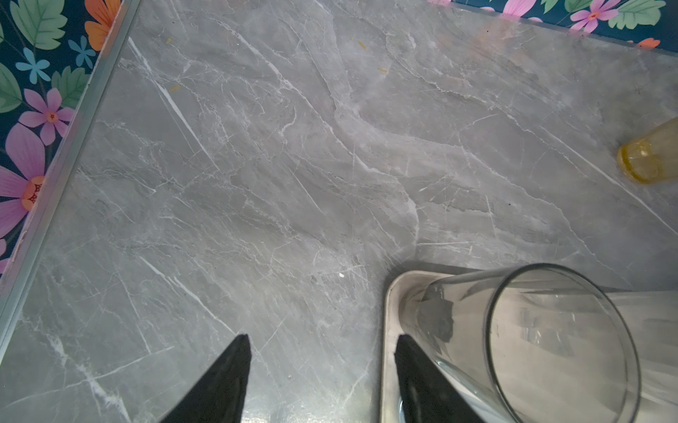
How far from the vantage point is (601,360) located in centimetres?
13.1

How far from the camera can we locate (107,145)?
0.872 feet

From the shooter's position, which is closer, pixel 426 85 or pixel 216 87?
pixel 216 87

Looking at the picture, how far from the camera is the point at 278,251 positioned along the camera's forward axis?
0.258 metres

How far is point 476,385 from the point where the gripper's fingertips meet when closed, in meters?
0.099

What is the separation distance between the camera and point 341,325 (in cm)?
24.6

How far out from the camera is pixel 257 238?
10.18 inches

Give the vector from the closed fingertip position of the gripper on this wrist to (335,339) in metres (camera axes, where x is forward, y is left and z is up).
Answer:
(0.149, -0.011, -0.070)

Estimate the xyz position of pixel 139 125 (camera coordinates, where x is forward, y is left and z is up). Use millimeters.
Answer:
(275, 215, 96)

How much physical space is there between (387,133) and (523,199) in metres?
0.190

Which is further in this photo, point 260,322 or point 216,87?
point 216,87

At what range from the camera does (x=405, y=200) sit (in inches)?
11.25

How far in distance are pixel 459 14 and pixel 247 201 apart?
0.414 meters

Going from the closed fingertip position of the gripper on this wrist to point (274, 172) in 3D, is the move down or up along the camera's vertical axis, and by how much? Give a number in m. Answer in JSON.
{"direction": "up", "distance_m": 0.095}

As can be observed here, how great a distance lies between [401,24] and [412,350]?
0.415 metres

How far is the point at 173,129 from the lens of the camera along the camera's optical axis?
0.278m

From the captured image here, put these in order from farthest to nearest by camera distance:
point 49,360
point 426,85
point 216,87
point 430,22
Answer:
point 430,22
point 426,85
point 216,87
point 49,360

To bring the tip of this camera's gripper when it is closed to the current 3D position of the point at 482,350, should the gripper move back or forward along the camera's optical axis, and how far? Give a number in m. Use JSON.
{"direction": "forward", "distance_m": 0.025}

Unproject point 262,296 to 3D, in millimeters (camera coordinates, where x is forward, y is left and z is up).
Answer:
(246, 65, -80)

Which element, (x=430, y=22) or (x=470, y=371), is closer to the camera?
(x=470, y=371)

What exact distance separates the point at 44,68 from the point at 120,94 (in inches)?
3.91

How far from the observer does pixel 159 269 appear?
0.242m

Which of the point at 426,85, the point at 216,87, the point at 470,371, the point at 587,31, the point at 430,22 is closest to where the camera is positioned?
the point at 470,371

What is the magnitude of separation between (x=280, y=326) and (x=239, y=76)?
28.5cm

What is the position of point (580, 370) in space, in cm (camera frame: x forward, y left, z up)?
(13.9, -15.0, -8.6)

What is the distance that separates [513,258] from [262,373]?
1.000 ft

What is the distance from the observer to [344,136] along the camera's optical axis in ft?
0.977
